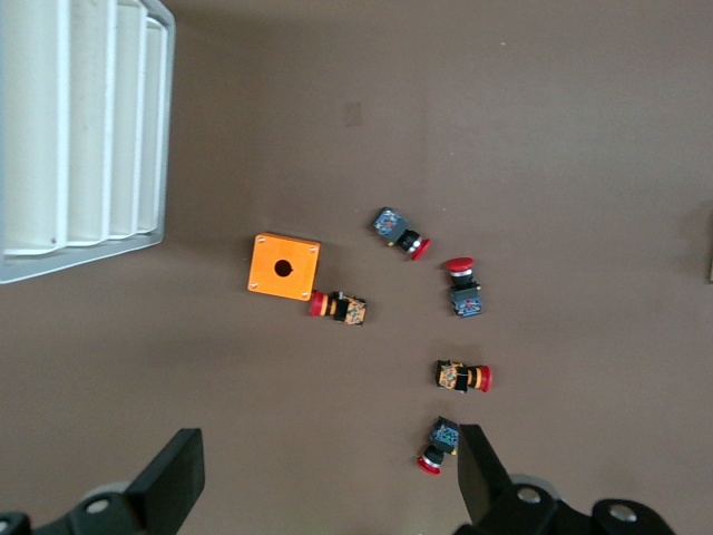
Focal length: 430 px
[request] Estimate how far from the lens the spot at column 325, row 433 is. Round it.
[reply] 64 cm.
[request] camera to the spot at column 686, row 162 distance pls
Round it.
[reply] 59 cm.
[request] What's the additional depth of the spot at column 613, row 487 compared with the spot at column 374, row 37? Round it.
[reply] 13 cm.
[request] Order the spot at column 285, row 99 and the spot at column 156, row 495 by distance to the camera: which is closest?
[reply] The spot at column 156, row 495.
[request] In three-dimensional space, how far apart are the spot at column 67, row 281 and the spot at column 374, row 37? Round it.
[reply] 52 cm.
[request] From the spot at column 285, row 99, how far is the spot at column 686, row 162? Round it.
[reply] 55 cm.
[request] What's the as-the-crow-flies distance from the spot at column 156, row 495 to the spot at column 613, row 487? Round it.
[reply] 78 cm.
